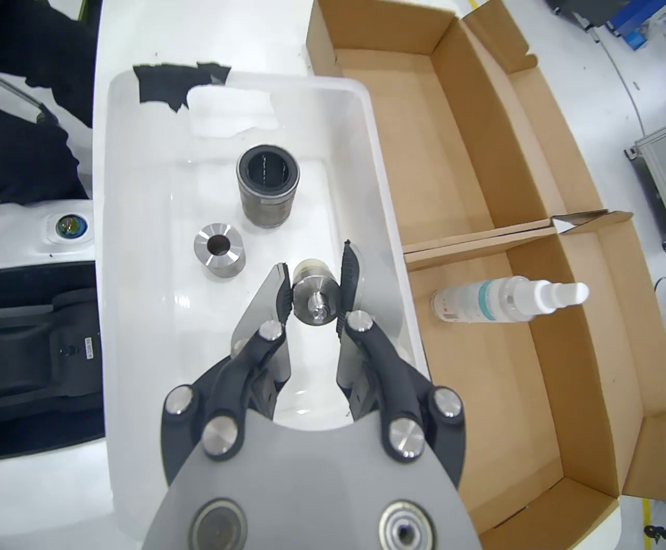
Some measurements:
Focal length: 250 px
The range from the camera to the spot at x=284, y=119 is 23cm.
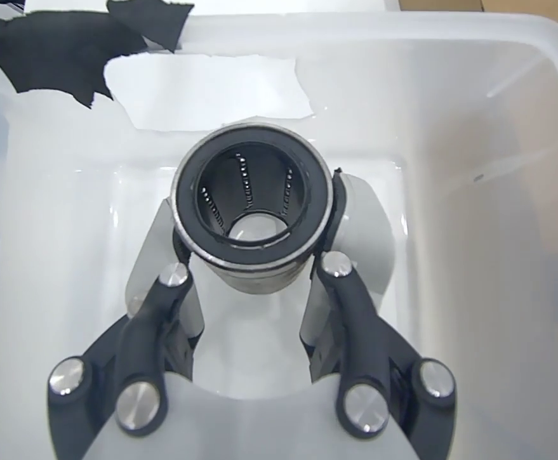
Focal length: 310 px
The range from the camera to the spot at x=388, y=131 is 14cm.
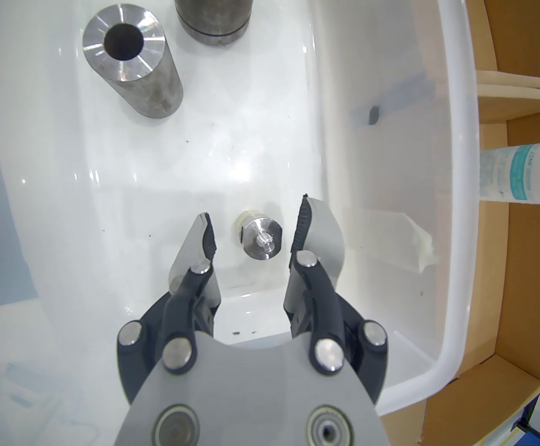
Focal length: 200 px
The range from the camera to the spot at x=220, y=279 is 16cm.
